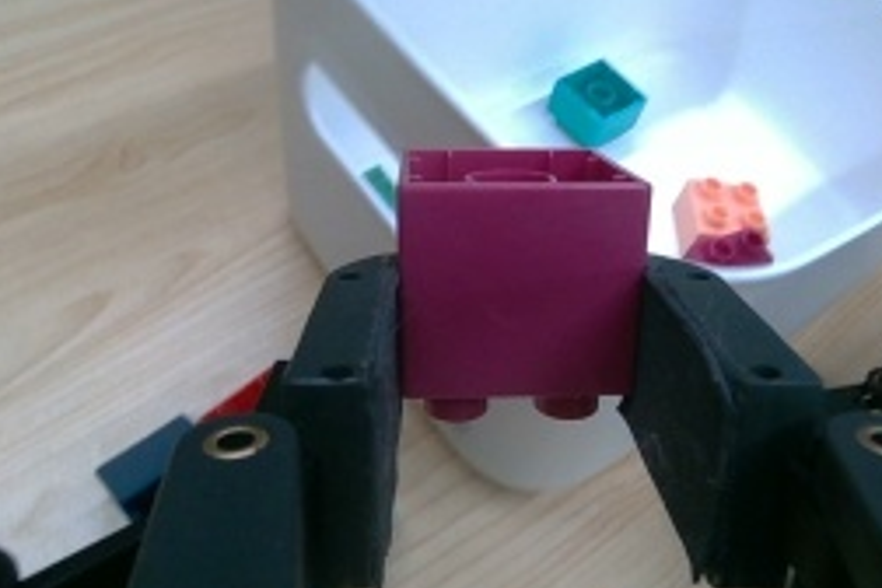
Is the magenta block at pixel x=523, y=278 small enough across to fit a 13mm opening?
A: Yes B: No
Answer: B
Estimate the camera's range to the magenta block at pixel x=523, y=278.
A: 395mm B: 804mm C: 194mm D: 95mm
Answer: D
